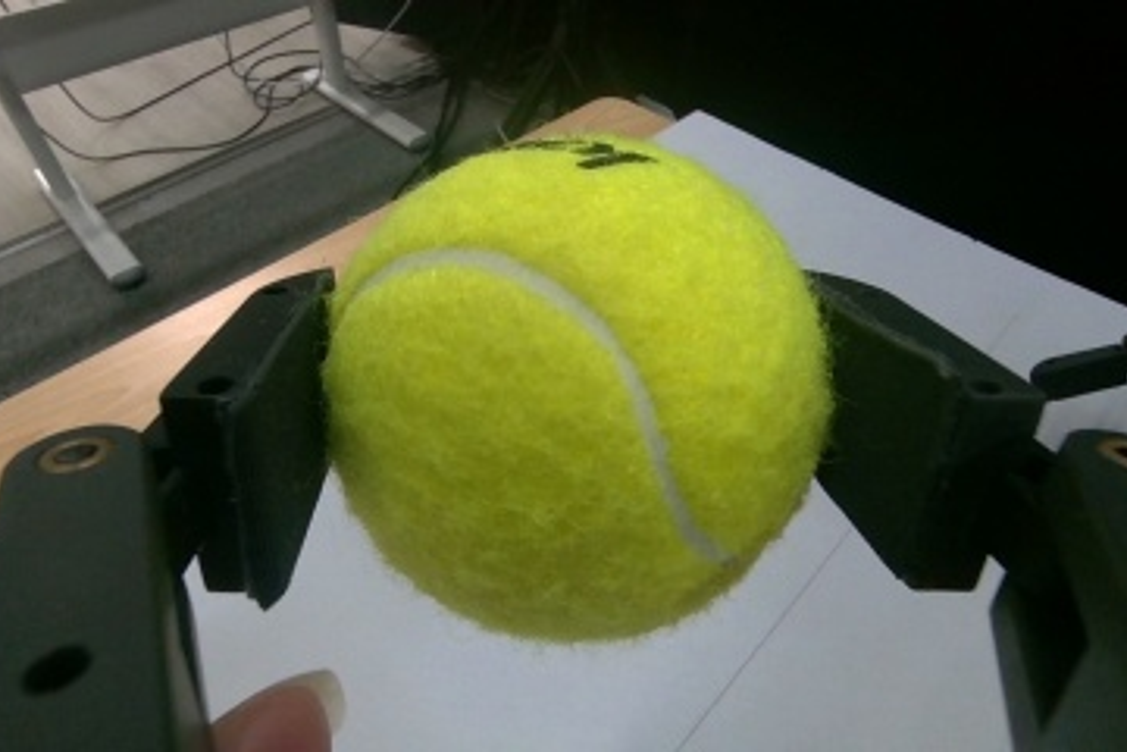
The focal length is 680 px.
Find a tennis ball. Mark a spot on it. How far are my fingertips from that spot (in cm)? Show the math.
Where the fingertips would meet: pixel (549, 346), depth: about 10.8 cm
Tennis ball: pixel (577, 368), depth: about 7.6 cm
Ahead = object depth - fingertip depth = 7.6 - 10.8 = -3.2 cm
Right of the fingertips: about 0.2 cm
Down from the fingertips: about 0.4 cm
Straight-line distance = sqrt(ahead^2 + right^2 + down^2) = sqrt((-3.2)^2 + 0.2^2 + 0.4^2) = 3.2 cm
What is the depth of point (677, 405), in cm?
7.7
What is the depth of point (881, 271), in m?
0.477
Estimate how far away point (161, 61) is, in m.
2.146
